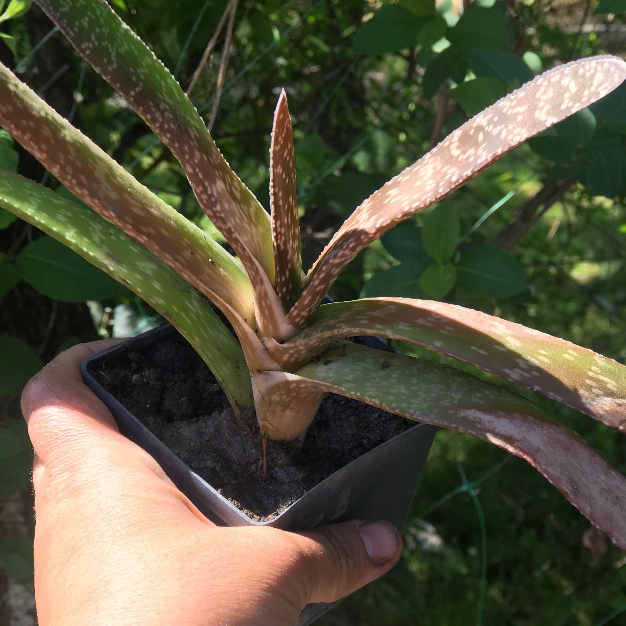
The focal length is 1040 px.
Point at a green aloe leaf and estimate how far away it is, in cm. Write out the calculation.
Location: (459, 161)
Edges: (289, 313), (614, 57)
Span in the image = sqrt((614 - 289)**2 + (313 - 57)**2) = 414 px
Real span ~ 10.7 cm
Distance = focal length * real span / span in the image = 1040 * 10.7 / 414 = 26.9 cm
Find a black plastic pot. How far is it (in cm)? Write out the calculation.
Location: (320, 503)
Edges: (87, 385), (409, 506)
Span in the image = sqrt((409 - 87)**2 + (506 - 385)**2) = 344 px
Real span ~ 10.8 cm
Distance = focal length * real span / span in the image = 1040 * 10.8 / 344 = 32.7 cm
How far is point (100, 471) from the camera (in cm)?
29.9
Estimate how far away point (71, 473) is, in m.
0.302
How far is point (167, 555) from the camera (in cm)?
28.0
